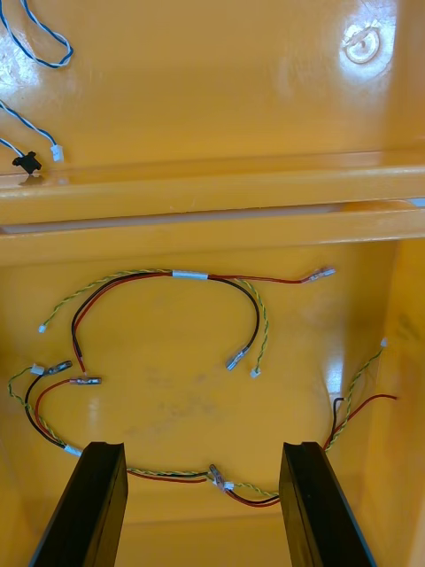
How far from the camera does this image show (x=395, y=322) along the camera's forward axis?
24.2cm

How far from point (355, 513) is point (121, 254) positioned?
0.325 meters

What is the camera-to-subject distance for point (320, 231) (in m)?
0.160

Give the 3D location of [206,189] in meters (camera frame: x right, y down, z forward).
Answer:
(0.001, -0.041, 0.152)

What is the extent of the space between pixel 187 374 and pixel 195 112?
176 millimetres

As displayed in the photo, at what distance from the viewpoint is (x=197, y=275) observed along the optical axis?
23.1 centimetres

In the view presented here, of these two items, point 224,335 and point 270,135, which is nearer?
point 270,135

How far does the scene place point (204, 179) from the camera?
152mm

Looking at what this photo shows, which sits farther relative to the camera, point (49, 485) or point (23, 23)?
point (49, 485)

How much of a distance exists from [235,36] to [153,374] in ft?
0.719

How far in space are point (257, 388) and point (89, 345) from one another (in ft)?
0.421

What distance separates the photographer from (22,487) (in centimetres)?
29.4

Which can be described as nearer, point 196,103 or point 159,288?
point 196,103

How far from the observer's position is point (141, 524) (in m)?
0.316

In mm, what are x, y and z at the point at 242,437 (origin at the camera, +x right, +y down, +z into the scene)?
(30, 125, 283)

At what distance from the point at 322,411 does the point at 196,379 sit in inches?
4.20

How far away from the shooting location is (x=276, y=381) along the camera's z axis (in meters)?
0.266

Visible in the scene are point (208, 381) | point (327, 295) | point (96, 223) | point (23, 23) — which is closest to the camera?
point (96, 223)

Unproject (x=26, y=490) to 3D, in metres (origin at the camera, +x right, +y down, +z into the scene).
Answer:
(-0.153, 0.177, 0.295)

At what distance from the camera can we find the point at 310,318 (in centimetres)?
24.8

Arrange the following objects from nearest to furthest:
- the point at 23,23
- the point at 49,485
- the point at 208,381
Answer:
1. the point at 23,23
2. the point at 208,381
3. the point at 49,485

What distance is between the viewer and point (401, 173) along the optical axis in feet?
0.502

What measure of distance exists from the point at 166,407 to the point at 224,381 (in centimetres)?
4.9
